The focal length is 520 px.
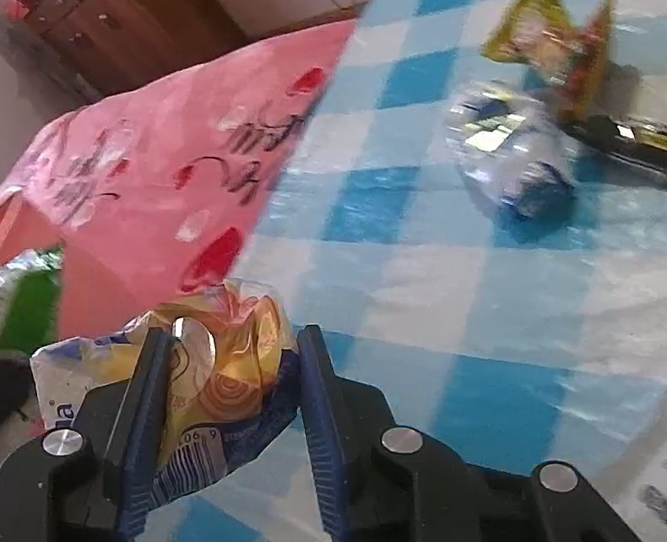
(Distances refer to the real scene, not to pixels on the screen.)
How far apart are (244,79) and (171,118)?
0.547 ft

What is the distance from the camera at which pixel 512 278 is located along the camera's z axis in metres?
0.24

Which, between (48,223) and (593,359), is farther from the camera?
(48,223)

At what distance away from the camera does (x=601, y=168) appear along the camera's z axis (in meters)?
0.23

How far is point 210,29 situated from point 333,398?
2192 millimetres

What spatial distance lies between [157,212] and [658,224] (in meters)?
0.65

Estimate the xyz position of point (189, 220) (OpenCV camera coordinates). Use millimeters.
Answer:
(-184, -64, 649)

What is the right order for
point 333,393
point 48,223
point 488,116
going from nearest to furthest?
point 333,393 → point 488,116 → point 48,223

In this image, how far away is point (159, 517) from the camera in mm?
268

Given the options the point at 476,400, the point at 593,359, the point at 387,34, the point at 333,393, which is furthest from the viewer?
the point at 387,34

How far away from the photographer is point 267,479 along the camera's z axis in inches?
9.87

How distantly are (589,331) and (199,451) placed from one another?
167mm

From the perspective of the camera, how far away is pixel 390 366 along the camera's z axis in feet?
0.82

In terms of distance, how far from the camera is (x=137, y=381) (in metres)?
0.09

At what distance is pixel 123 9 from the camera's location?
5.799 feet

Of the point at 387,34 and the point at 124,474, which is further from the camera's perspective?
the point at 387,34

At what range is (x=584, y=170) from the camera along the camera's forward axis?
0.789 feet

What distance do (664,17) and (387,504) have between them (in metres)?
0.33

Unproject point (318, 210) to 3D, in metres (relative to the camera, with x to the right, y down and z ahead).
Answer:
(-0.010, -0.040, 0.341)

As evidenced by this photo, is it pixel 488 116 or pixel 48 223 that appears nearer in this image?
pixel 488 116

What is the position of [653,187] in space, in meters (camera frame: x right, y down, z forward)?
(0.155, -0.034, 0.212)

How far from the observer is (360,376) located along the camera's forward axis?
0.26m

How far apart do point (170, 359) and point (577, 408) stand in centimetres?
16.1
